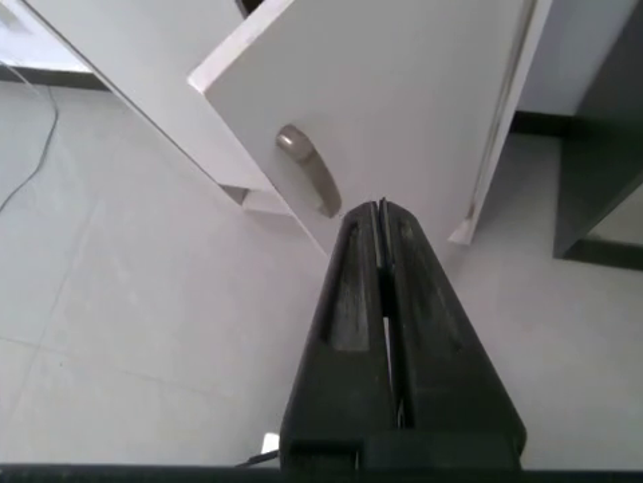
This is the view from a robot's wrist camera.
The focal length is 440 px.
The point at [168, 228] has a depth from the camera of 103.3 centimetres.
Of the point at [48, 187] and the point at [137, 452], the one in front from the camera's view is the point at [137, 452].
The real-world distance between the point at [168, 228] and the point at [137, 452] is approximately 48.2 centimetres.
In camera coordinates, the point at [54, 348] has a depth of 104.8 centimetres.
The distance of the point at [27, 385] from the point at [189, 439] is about 43.3 centimetres.
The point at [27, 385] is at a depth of 104.8 centimetres.
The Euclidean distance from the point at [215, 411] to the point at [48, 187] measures 73.6 centimetres.
